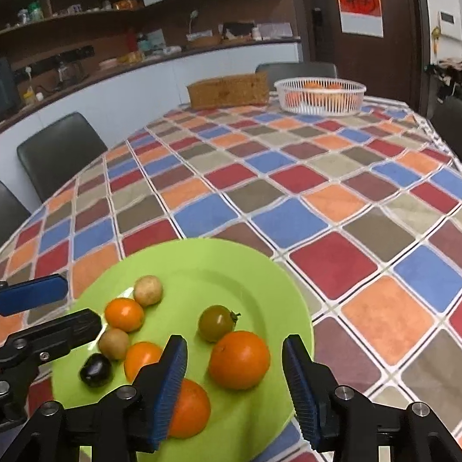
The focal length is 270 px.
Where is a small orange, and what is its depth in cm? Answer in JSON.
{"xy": [125, 314], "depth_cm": 20.5}
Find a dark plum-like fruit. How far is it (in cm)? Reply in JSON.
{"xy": [95, 370], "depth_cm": 17.5}
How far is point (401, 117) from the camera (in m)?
0.561
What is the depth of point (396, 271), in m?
0.227
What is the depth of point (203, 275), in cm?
24.8
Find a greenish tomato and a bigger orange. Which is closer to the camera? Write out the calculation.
Greenish tomato: at (216, 323), depth ≈ 19.1 cm
Bigger orange: at (239, 360), depth ≈ 15.7 cm
Depths: 15.7 < 19.1
Answer: bigger orange
